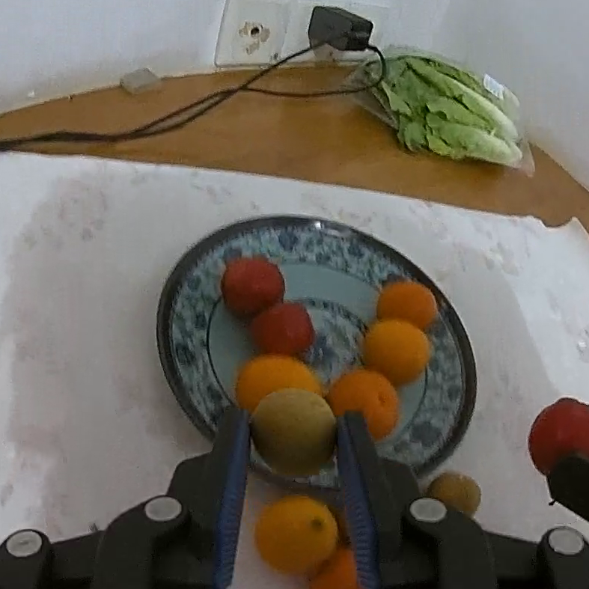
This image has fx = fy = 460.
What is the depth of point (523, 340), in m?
0.298
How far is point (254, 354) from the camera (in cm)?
22.9
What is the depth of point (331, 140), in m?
0.414
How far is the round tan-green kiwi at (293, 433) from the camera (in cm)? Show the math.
Physical size ≈ 2.4 cm
Edges: (293, 388), (293, 477)
Size in pixels = 477 − 388 = 89 px
Distance = focal length × physical size / size in pixels = 460 × 2.4 / 89 = 12.4 cm
